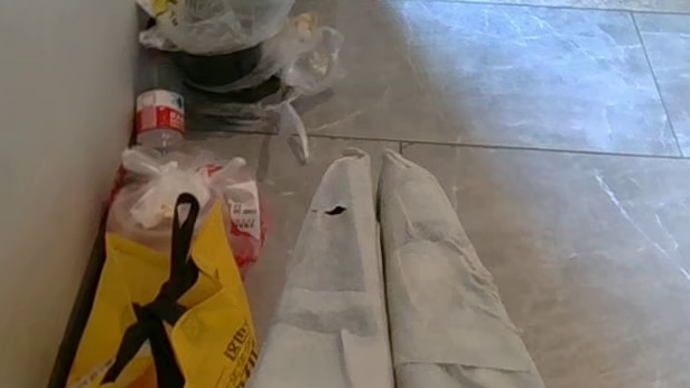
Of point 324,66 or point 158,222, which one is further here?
point 324,66

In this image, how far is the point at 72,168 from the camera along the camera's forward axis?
810mm

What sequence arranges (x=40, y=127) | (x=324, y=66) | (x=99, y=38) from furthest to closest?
(x=324, y=66), (x=99, y=38), (x=40, y=127)

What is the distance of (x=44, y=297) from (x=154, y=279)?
18.3 centimetres

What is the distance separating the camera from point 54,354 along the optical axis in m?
0.784

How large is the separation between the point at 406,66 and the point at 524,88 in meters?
0.199

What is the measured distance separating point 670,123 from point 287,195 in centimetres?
61.9

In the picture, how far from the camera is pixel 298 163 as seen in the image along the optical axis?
1085 millimetres

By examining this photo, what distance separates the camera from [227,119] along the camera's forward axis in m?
1.119

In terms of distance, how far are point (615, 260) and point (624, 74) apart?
41.2 cm

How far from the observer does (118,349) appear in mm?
636

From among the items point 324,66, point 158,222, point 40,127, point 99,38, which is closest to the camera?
point 40,127

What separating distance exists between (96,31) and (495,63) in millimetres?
683

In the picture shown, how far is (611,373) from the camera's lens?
34.22 inches

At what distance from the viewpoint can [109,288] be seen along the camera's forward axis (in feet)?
2.174

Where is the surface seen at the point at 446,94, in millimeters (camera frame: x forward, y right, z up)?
(1205, 162, 161)

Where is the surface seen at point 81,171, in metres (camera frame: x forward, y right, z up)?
(0.842, -0.312, 0.027)

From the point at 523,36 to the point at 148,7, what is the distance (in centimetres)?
66.5

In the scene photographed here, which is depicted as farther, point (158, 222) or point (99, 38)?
point (99, 38)

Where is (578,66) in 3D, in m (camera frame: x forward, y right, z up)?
(1.268, 0.394, 0.216)

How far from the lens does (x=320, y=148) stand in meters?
1.113

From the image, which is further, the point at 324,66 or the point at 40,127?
the point at 324,66

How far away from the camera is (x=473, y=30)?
1.330 metres
